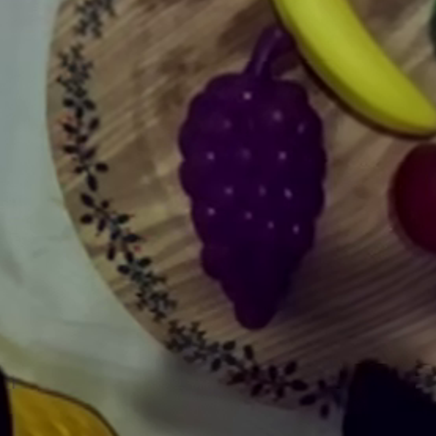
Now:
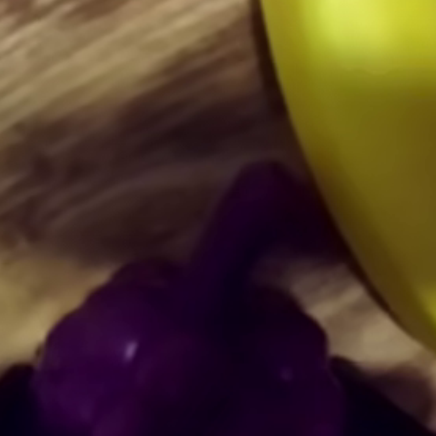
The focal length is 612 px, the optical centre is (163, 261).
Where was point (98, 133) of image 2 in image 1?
[207, 50]
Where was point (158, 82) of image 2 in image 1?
[232, 25]
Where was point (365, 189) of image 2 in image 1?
[306, 34]
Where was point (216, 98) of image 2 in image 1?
[258, 28]
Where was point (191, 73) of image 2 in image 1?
[246, 19]
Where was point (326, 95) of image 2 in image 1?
[287, 4]
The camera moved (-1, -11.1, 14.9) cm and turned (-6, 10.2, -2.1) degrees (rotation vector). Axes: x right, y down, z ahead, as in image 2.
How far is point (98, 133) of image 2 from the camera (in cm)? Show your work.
Same point in image 1: (207, 50)
Lens distortion: too large to triangulate
Estimated depth ≈ 14.1 cm
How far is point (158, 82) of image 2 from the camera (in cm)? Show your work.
Same point in image 1: (232, 25)
Lens distortion: too large to triangulate
Estimated depth ≈ 13.5 cm
